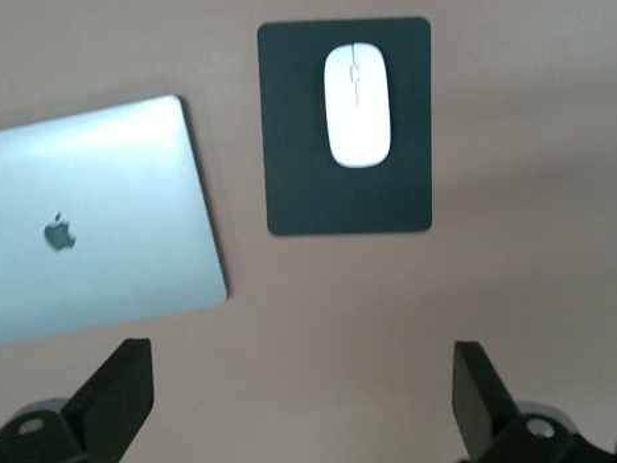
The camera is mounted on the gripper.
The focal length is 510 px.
gripper-frame up/down to the white mouse (centimetres; positive means down):
-13.1
lateral gap from the fingertips to the white mouse (centimetres; count right as positive):
2.8
lateral correction for the silver laptop (centimetres; positive means right):
-25.8
distance camera to the white mouse (centimetres):
46.9
remaining stroke from the jaw tips to the silver laptop (centimetres):
34.6
